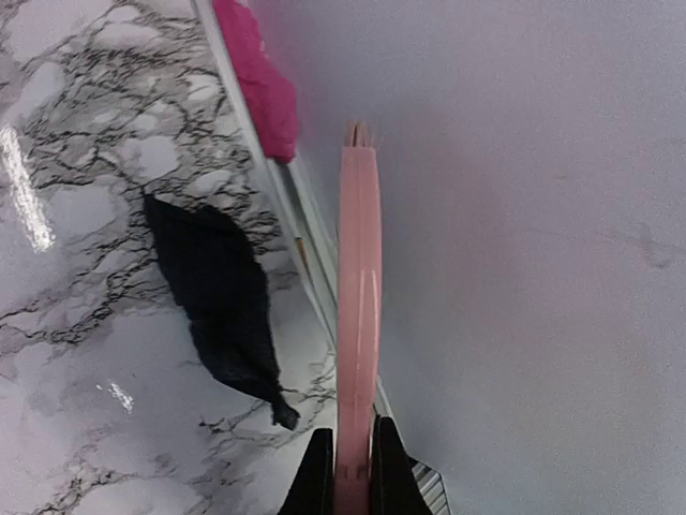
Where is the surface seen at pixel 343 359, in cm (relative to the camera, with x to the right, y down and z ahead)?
(0.2, 2.4, 8.3)

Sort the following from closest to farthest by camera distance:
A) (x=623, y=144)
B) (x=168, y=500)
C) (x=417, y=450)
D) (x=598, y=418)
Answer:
(x=623, y=144) → (x=598, y=418) → (x=168, y=500) → (x=417, y=450)

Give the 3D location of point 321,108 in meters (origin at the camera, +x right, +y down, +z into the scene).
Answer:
(-0.008, -0.090, 0.216)

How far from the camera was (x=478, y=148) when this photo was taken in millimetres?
151

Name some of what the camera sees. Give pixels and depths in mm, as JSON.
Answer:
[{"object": "pink brush", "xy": [359, 269], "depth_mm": 80}, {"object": "black scrap", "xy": [220, 290], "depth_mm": 184}]

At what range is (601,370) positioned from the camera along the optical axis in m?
0.142

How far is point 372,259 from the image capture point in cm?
8.1

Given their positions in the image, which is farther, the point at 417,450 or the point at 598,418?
the point at 417,450

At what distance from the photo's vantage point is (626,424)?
0.138 meters

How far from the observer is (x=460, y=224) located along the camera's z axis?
179 mm

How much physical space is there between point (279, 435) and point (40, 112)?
22.7 centimetres

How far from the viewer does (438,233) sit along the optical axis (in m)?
0.192

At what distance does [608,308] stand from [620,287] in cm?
1.3

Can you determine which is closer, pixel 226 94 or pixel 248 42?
pixel 226 94

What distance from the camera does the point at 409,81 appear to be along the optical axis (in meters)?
0.161

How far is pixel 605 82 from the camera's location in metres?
0.095

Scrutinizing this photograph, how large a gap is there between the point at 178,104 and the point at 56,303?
0.116 meters

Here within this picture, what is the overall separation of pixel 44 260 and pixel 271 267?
122 millimetres
